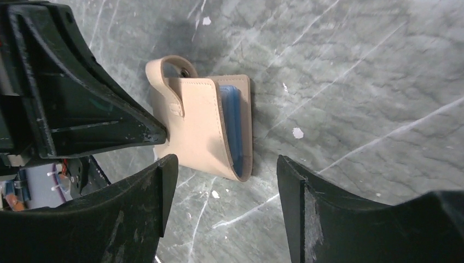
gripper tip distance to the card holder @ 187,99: 5 centimetres
